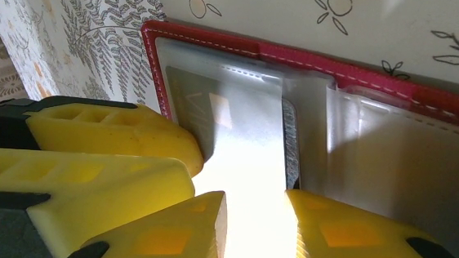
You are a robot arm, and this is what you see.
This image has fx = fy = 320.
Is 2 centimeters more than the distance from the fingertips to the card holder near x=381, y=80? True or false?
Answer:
false
